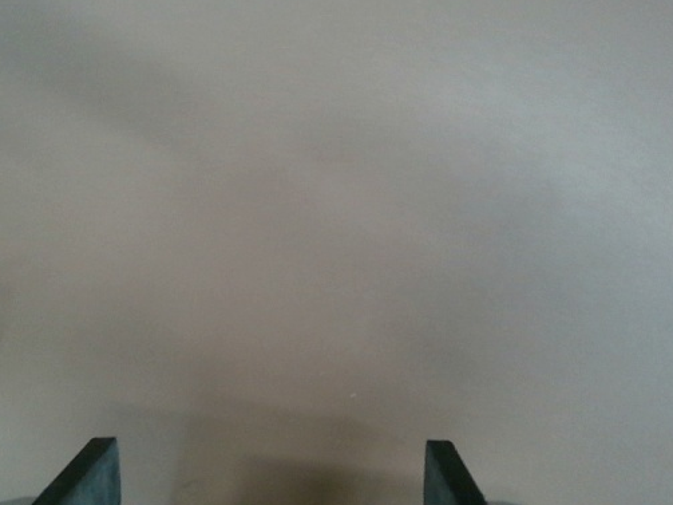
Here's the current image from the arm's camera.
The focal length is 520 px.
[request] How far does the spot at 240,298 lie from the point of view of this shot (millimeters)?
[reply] 398 mm.
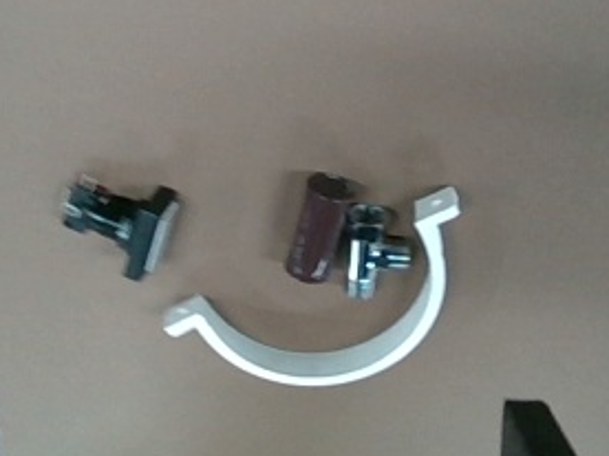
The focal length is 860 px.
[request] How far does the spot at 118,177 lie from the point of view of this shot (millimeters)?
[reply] 517 mm.
